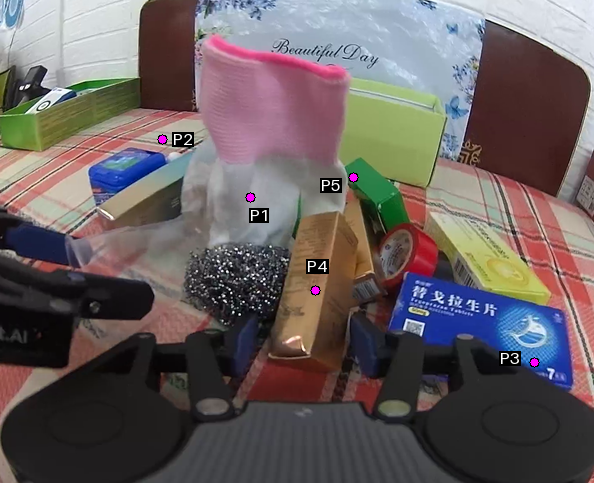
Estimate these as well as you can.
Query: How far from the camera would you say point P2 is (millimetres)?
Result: about 400 mm
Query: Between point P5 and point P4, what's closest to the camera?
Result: point P4
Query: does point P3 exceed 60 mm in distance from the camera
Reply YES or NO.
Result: YES
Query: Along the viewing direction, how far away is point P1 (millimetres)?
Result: about 158 mm
